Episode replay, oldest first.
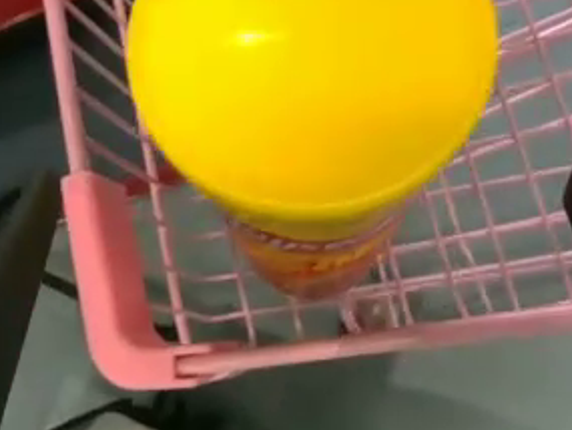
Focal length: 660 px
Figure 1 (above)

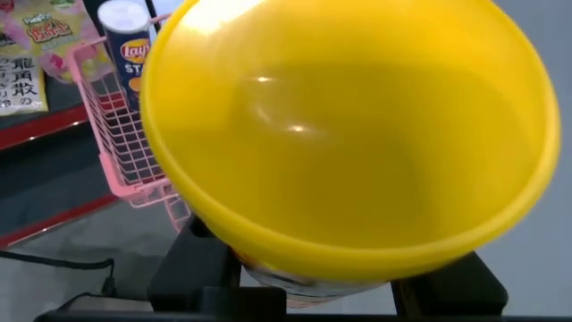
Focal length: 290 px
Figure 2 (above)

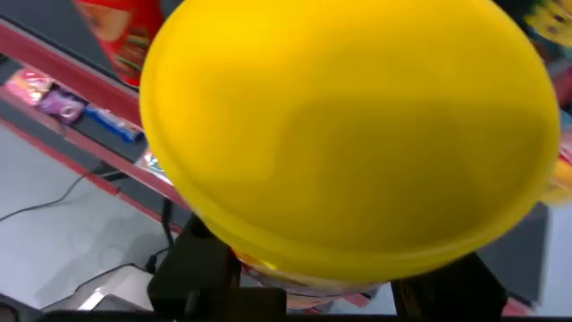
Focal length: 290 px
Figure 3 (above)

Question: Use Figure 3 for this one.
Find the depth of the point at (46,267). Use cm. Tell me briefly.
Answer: Its depth is about 106.0 cm.

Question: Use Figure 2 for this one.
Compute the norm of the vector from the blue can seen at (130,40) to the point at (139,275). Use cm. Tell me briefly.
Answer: My estimate is 84.5 cm.

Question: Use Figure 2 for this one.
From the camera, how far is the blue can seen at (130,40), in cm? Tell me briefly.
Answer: About 44.9 cm from the camera.

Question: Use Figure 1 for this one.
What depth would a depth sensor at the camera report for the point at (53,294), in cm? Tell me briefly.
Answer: Depth: 101.8 cm.

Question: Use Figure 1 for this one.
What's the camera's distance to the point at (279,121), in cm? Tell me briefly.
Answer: Roughly 10.4 cm.

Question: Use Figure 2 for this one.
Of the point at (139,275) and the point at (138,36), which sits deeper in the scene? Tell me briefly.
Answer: The point at (139,275) is deeper.

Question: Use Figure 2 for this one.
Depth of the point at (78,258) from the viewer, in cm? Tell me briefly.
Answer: Around 99.9 cm.

